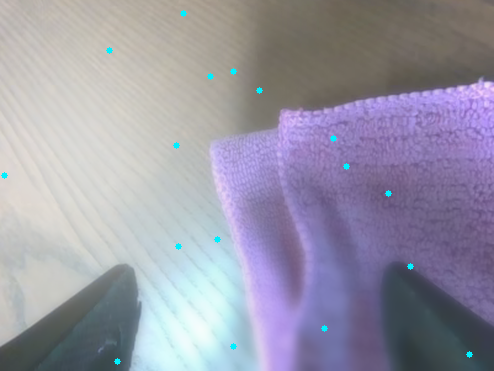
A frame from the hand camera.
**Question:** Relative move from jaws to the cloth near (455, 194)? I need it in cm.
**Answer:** right 5.8, up 1.1, forward 2.7

